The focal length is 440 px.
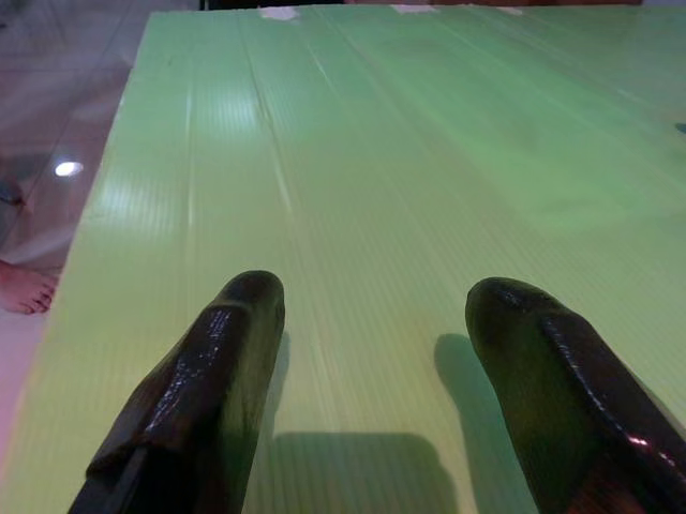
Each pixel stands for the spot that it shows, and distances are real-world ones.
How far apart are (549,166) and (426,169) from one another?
0.067 meters

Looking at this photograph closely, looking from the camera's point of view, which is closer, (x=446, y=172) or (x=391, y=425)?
(x=391, y=425)

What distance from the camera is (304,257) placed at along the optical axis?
0.166m

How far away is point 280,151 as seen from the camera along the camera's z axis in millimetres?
227

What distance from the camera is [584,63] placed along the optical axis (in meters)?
0.370

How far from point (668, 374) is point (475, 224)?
8.6 cm

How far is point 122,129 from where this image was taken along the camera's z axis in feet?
0.786

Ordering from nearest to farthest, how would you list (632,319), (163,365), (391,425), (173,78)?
(163,365)
(391,425)
(632,319)
(173,78)

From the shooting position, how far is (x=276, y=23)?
413mm

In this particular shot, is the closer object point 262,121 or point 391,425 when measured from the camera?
point 391,425

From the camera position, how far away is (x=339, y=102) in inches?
10.93

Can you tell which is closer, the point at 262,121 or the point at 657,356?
the point at 657,356

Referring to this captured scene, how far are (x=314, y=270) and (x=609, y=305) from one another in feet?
0.348

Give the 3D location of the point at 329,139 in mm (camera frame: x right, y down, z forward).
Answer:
(-11, -63, 239)

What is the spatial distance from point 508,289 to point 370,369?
0.170ft

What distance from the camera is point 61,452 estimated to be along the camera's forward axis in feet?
0.351

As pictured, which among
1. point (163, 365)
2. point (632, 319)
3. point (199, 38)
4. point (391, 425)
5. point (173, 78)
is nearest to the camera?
point (163, 365)

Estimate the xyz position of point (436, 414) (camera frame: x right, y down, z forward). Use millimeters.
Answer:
(24, 44, 118)

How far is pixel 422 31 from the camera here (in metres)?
0.412

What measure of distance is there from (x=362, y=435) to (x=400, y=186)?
0.124 metres

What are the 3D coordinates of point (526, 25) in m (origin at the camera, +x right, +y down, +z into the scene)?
(0.186, -0.241, 0.454)

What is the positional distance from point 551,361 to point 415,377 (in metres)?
0.062

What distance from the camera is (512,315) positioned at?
0.283 ft
